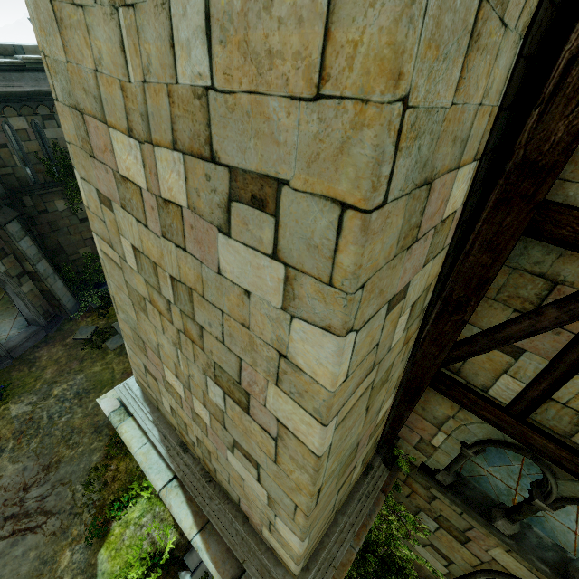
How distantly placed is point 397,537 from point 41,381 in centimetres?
1416

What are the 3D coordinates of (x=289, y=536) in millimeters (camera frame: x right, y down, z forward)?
(5, 2829, 3311)

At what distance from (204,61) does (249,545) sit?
550 centimetres

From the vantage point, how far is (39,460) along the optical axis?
979cm

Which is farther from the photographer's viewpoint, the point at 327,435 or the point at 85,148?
the point at 85,148

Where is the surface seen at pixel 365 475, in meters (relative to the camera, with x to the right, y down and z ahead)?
(1.28, 3.12, 4.85)

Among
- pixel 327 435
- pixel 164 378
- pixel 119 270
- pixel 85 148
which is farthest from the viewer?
pixel 164 378

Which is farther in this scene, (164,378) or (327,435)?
(164,378)

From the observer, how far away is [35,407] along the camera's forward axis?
11188 mm

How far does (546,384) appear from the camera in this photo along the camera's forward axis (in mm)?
3115

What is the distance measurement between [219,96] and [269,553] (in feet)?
17.4

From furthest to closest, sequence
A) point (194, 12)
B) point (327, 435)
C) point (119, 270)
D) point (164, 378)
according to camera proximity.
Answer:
point (164, 378), point (119, 270), point (327, 435), point (194, 12)

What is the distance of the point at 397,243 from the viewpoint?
62.0 inches

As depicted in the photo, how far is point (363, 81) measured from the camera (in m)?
0.98

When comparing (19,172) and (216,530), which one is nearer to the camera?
(216,530)

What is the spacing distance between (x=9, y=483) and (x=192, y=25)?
13731mm

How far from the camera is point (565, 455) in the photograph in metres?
3.25

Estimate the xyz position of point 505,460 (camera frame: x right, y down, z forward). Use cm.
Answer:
(416, 329, 559)

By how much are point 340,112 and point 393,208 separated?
48 cm

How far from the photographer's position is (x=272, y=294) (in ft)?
5.81

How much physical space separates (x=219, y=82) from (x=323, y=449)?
93.4 inches

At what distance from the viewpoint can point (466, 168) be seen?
2082 millimetres

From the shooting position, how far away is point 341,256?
1323mm
